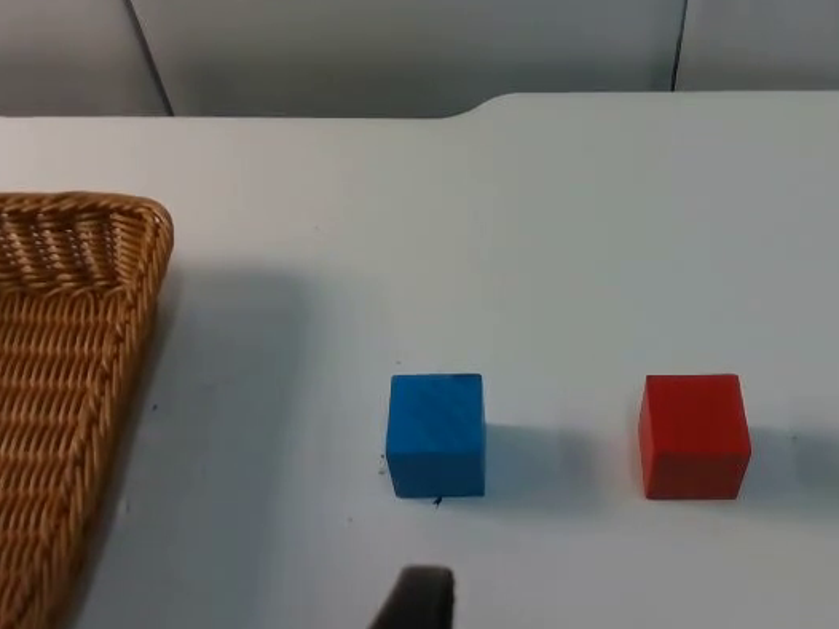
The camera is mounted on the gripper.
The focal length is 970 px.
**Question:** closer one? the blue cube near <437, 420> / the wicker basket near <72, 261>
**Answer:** the blue cube

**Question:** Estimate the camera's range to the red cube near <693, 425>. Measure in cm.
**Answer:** roughly 49.0 cm

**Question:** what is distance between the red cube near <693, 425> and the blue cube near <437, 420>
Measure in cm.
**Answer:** roughly 12.9 cm

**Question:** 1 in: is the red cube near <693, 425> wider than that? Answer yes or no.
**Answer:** yes

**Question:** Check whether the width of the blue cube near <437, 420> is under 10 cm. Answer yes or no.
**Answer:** yes

